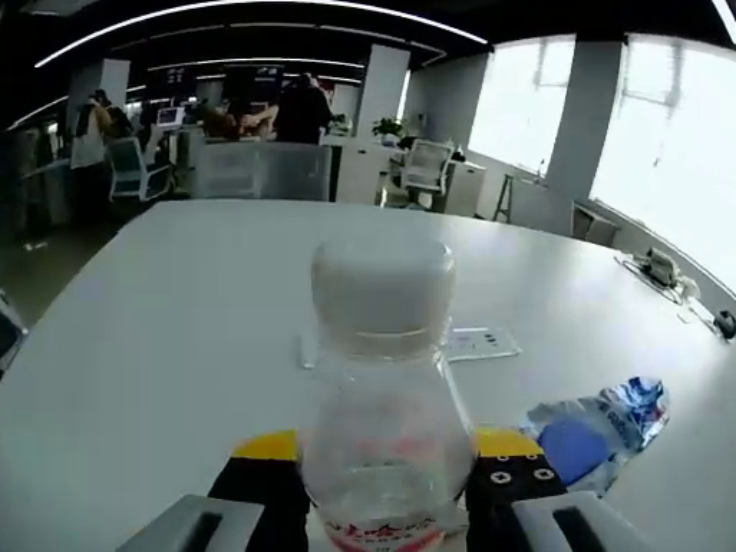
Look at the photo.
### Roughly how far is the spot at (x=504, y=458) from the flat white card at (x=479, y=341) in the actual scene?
0.33m.

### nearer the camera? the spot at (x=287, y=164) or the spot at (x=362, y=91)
The spot at (x=287, y=164).

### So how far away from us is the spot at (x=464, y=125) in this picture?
4.18m.

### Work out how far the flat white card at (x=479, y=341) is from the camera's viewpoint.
0.38m.

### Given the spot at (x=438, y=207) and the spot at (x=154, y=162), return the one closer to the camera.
The spot at (x=154, y=162).

